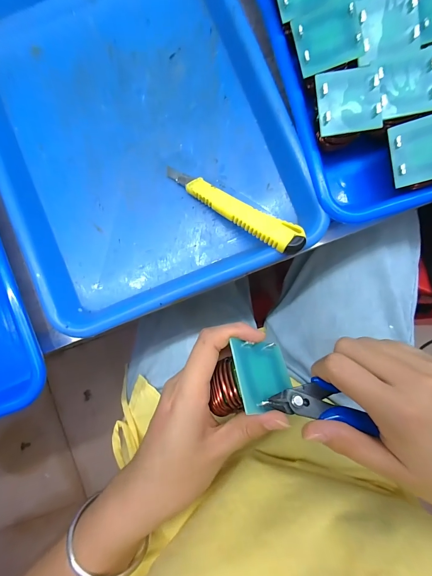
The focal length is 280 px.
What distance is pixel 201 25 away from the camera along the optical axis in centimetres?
26.5

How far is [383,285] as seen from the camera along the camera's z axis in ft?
1.013

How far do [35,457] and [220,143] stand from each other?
1.239 meters

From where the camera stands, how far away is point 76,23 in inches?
10.51

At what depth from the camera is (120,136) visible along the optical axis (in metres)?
0.262

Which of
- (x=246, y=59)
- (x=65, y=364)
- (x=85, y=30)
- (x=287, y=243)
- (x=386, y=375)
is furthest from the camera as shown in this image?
(x=65, y=364)

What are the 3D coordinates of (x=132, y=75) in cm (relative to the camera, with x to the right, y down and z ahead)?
(-7.9, -20.2, 26.4)

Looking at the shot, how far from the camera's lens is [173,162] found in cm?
25.8

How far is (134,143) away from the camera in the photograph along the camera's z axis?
26.2 centimetres

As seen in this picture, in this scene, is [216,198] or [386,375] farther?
[216,198]

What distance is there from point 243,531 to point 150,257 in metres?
0.209

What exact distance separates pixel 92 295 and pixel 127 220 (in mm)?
76

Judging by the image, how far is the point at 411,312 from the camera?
34.2cm

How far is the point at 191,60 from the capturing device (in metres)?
0.266

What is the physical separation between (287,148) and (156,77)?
0.146 metres

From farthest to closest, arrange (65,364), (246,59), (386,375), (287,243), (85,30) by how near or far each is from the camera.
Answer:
(65,364), (85,30), (246,59), (287,243), (386,375)

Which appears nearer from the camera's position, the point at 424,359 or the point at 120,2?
the point at 424,359

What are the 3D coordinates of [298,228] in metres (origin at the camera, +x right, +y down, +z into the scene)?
(0.065, -0.047, 0.221)

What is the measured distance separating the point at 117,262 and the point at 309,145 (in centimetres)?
19.3

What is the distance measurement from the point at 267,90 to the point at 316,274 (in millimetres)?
211

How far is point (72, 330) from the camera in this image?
0.731 feet

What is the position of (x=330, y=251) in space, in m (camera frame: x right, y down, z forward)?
(0.136, -0.043, 0.332)

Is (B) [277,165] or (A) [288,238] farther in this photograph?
(B) [277,165]
